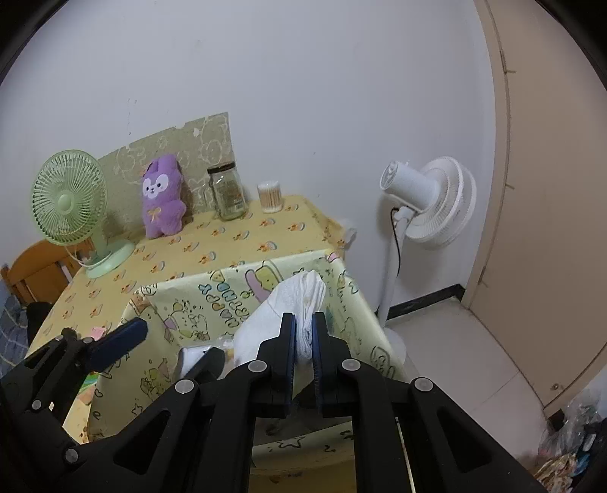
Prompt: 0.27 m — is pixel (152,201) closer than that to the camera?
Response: no

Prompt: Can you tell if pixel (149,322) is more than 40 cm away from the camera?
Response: no

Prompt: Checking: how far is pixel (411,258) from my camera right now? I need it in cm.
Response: 93 cm

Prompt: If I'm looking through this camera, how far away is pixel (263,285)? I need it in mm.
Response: 204 mm

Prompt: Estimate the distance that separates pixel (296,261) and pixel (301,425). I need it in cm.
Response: 14 cm

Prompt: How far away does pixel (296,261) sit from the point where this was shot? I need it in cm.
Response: 20 cm

